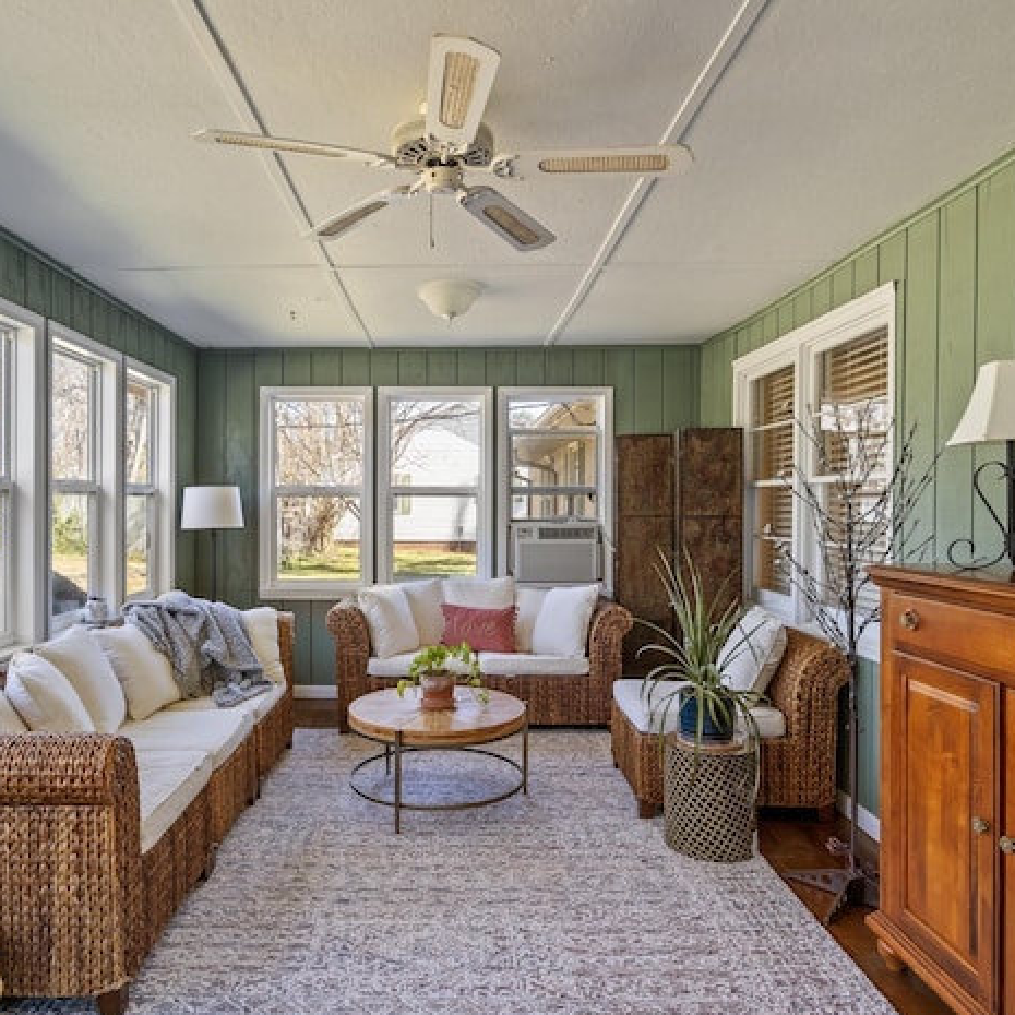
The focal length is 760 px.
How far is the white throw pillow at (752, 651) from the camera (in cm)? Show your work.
Edges: (774, 614), (733, 690)
Real size ≈ 37.9 cm
Size in pixels = √((774 - 733)² + (690 - 614)²) = 86 px
Depth = focal length · real size / size in pixels = 760 · 37.9 / 86 = 334.9 cm
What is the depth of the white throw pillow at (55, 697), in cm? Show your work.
Edges: (15, 653), (68, 733)
Real size ≈ 32.4 cm
Size in pixels = √((68 - 15)² + (733 - 653)²) = 96 px
Depth = focal length · real size / size in pixels = 760 · 32.4 / 96 = 256.5 cm
